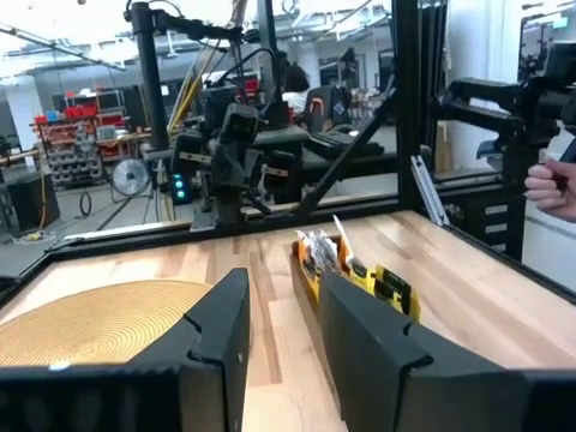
- How much distance separates the camera from the spot at pixel (x=331, y=46)?
- Roughly 3.40 m
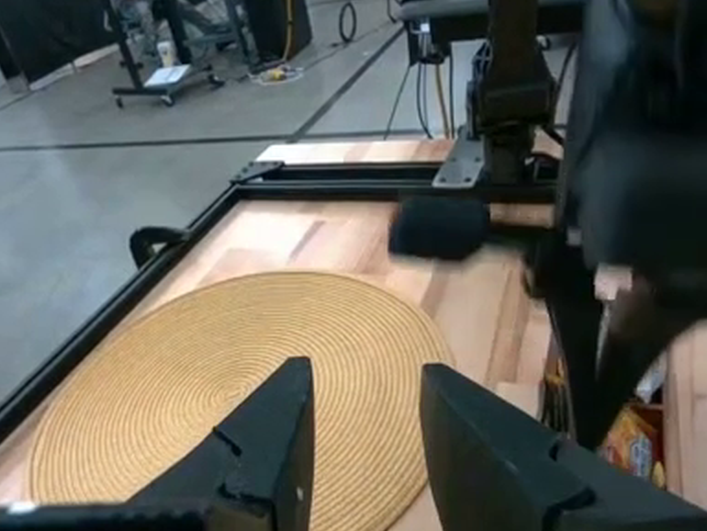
- How much distance separates the camera from the spot at pixel (x=625, y=495)?
- Roughly 0.06 m
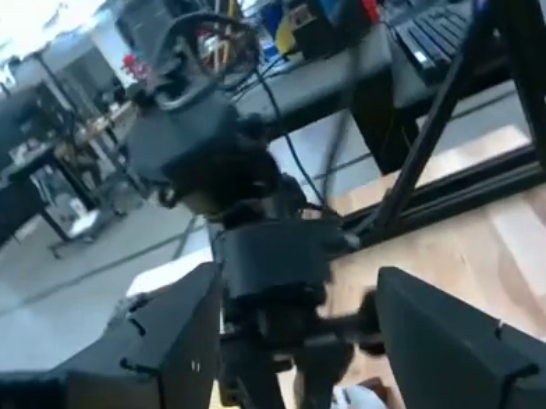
- How much distance separates the camera from the spot at pixel (x=20, y=285)?
- Roughly 4.37 m
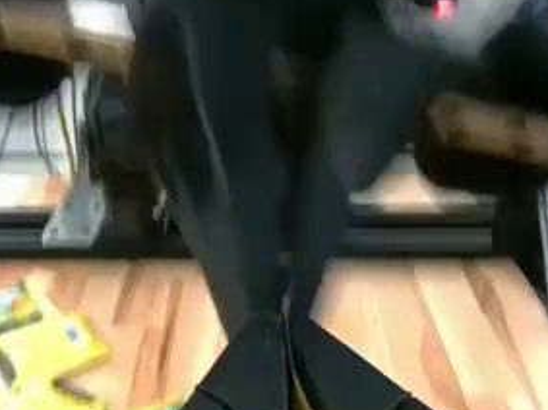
- How much distance separates the camera from the spot at pixel (x=378, y=302)?
- Roughly 0.54 m
